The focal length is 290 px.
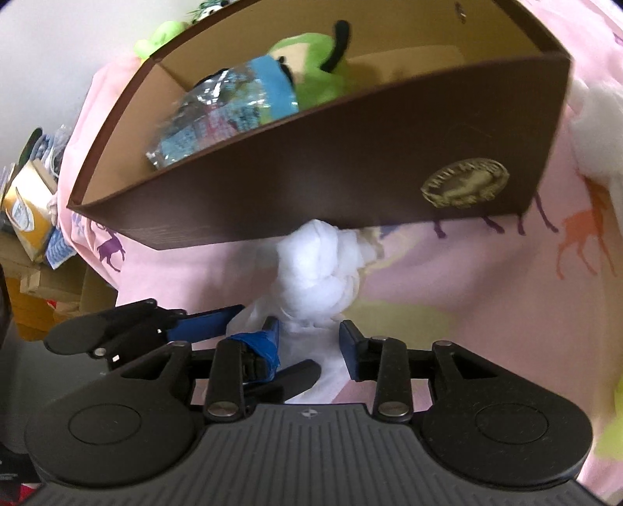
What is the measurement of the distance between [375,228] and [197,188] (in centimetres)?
10.8

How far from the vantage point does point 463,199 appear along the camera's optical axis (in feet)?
0.430

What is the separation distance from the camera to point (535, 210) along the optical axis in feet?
0.452

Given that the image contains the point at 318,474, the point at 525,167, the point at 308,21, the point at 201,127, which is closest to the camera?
the point at 318,474

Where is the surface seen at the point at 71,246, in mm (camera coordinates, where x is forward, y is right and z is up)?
(506, -572, 13)

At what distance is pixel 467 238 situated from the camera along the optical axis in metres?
0.153

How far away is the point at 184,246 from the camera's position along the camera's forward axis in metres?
0.244

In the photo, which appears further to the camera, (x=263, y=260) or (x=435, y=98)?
(x=263, y=260)

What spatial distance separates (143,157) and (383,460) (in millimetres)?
309

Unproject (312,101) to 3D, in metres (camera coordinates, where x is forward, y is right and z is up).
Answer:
(0.161, 0.000, 0.093)

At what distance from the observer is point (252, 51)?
24.6 cm

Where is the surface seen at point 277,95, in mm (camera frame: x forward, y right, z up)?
(147, -20, 89)

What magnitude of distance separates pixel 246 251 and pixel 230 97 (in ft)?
0.367

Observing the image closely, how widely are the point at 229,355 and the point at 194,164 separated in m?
0.074

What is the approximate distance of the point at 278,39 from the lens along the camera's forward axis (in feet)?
0.766

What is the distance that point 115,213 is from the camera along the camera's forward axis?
0.160 m

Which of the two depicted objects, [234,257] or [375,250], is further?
[234,257]

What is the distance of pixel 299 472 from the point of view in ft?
0.126

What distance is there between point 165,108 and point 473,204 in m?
0.317

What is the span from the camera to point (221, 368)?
71 mm

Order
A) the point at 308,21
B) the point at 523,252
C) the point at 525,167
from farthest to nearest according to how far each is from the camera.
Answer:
the point at 308,21, the point at 523,252, the point at 525,167

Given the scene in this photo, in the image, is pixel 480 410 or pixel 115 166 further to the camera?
pixel 115 166

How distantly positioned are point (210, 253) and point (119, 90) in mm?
624
